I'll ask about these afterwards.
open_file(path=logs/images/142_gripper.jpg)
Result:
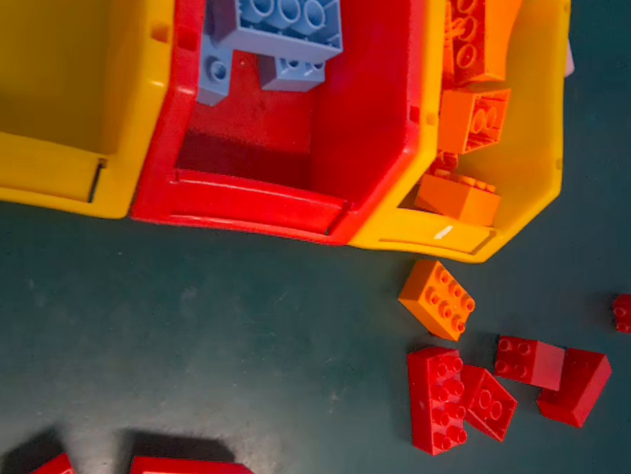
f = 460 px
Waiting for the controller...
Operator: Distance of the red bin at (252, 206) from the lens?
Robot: 21.9 cm
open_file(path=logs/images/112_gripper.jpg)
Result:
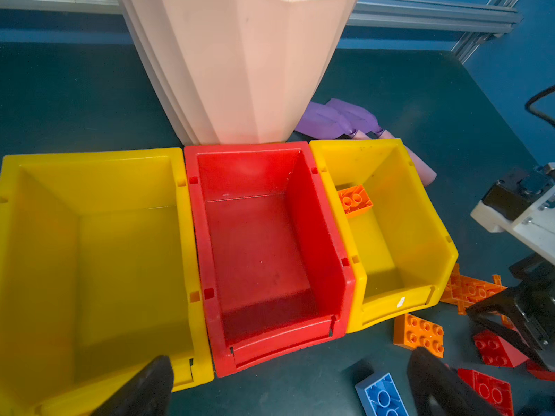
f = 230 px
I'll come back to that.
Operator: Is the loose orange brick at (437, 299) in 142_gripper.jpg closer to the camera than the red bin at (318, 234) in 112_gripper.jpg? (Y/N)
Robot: N
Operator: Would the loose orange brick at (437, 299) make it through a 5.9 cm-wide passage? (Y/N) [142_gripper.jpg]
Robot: Y
